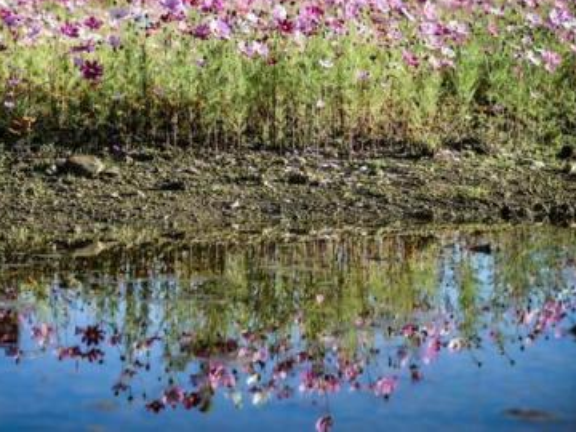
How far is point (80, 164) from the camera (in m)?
7.92
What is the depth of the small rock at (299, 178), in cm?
792.4
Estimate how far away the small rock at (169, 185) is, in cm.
773.8
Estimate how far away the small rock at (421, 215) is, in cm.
728.1
